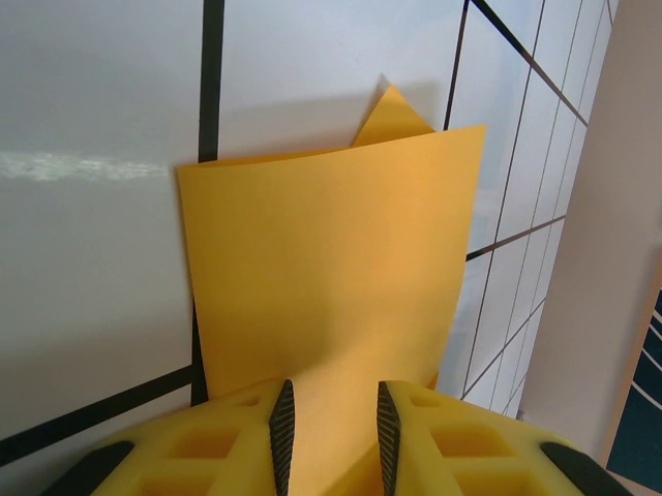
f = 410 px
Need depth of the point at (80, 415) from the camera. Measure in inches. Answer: 2.4 inches
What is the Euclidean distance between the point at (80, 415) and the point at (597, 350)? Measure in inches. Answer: 24.8 inches
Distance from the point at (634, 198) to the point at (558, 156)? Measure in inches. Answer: 9.4 inches
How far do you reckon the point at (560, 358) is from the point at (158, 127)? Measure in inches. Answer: 25.1 inches
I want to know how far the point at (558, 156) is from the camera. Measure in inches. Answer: 13.4 inches
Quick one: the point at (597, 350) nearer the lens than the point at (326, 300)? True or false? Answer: false
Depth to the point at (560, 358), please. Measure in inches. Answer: 22.3 inches
